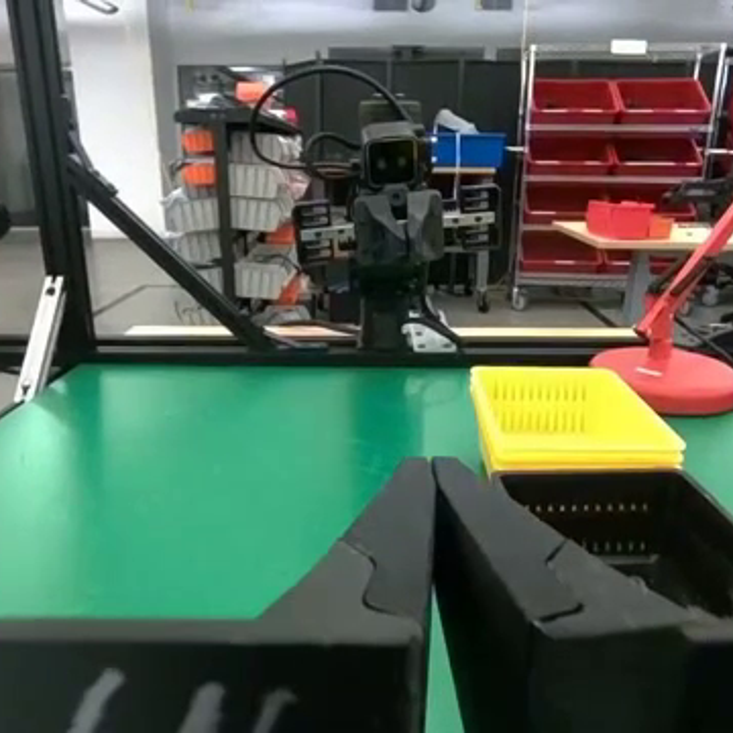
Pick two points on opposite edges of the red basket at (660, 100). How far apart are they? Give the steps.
True size ≈ 43.4 cm
Edge pixels: (624, 101), (709, 101)
Size in the image = 709 - 624 = 85 px
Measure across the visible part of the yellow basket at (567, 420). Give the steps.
True size ≈ 11.6 cm
Edge pixels: (477, 419), (662, 419)
Size in the image = 662 - 477 = 185 px
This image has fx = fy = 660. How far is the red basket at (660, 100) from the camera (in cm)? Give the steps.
Depth = focal length * true size / size in the image = 660 * 43.4 / 85 = 337.0 cm
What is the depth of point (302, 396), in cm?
65.7
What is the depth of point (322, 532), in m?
0.425
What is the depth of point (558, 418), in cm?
50.8
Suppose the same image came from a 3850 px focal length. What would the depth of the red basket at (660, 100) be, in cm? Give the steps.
Depth = focal length * true size / size in the image = 3850 * 43.4 / 85 = 1965.8 cm
